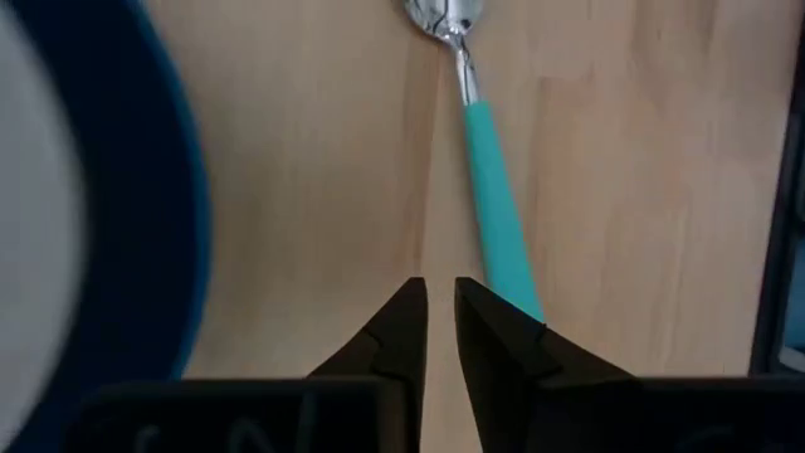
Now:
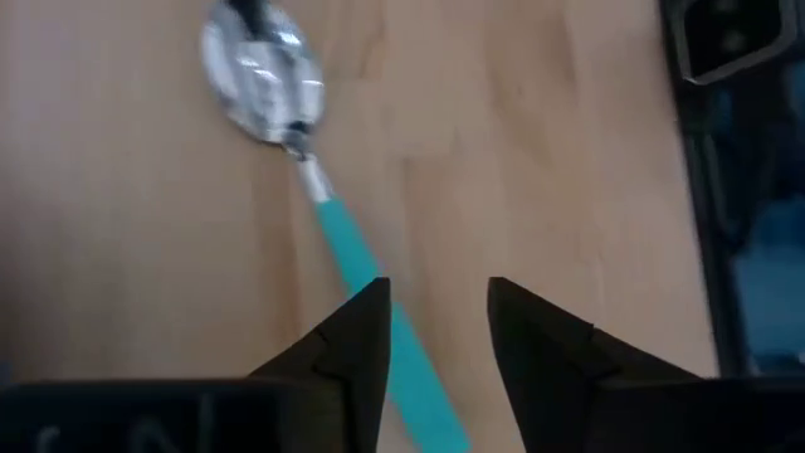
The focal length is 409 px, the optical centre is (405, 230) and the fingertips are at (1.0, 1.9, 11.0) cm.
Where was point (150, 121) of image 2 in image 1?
out of view
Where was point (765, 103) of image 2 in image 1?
out of view
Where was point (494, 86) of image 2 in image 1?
[638, 24]
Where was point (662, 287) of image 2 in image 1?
[731, 251]
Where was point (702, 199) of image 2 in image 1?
[792, 176]
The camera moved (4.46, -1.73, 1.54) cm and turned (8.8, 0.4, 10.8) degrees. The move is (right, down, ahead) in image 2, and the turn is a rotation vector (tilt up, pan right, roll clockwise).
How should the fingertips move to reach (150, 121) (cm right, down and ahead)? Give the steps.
In image 1: out of view, so can't triangulate
Depth by eye ≈ 13.4 cm
Right of the camera = (x − centre x) × depth / focal length = (150 − 405) × 13.4 / 409 = -8.4 cm
Down from the camera = (y − centre y) × depth / focal length = (121 − 230) × 13.4 / 409 = -3.6 cm
From the fingertips = (right, down, depth) − fingertips = (-8.4, -3.6, 13.4) − (1.0, 1.9, 11.0) = (-9.4, -5.5, 2.4) cm
Is that point where the fingertips would close? no
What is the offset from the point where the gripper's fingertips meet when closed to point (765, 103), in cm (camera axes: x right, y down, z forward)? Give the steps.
In image 1: out of view, so can't triangulate
Depth by eye ≈ 19.5 cm
Right of the camera ≈ 17.4 cm
Down from the camera ≈ -6.1 cm
From the fingertips = (right, down, depth) − fingertips = (17.4, -6.1, 19.5) − (1.0, 1.9, 11.0) = (16.4, -8.0, 8.5) cm
Is that point where the fingertips would close? no
